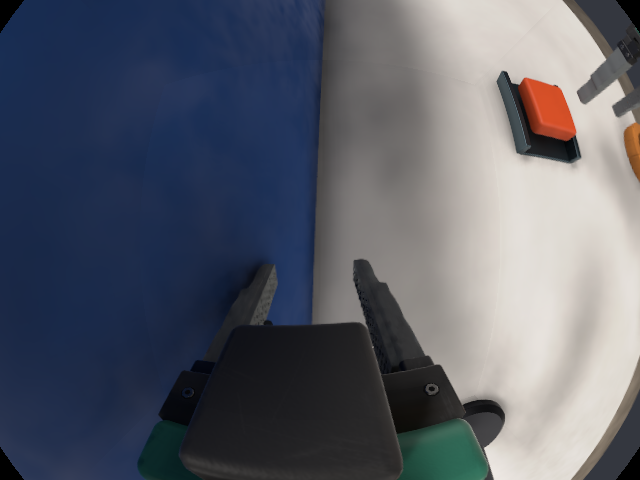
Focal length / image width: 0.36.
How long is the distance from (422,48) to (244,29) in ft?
0.925

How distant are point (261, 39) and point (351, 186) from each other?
0.620ft

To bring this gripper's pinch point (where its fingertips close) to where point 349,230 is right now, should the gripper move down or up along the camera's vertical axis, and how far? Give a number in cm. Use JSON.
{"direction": "up", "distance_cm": 3.5}

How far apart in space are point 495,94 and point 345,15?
0.298m

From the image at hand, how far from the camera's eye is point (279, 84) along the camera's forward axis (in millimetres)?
173

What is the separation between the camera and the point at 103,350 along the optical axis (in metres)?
0.051

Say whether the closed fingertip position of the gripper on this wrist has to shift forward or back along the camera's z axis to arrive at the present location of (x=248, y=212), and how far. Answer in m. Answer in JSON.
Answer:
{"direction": "back", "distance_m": 0.019}

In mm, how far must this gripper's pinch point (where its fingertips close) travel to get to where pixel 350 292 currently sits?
112

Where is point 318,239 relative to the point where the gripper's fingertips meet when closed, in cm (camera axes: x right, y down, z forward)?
(0.2, -2.4, 11.2)

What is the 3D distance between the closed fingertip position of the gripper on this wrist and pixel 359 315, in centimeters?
12.5

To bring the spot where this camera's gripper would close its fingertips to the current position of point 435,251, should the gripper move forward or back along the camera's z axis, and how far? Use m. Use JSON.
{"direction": "forward", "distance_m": 0.070}

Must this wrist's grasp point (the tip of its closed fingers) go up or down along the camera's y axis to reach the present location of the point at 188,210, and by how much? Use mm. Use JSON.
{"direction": "up", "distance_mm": 38}

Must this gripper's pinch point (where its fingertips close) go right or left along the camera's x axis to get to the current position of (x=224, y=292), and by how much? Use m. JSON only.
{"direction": "left", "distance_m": 0.053}

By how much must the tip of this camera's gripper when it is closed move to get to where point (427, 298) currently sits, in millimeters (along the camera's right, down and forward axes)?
(127, 43, 70)

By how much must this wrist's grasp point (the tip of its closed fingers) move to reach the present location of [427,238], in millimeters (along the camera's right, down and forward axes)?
(125, -25, 73)

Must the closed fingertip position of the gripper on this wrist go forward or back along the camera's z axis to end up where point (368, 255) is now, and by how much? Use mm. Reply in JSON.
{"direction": "forward", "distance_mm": 93}

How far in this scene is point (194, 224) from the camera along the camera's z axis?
0.338ft

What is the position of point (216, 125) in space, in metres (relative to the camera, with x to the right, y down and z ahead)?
(-0.059, -0.065, 0.110)

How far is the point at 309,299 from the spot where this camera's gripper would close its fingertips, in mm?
111

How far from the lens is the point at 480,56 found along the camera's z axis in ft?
0.687
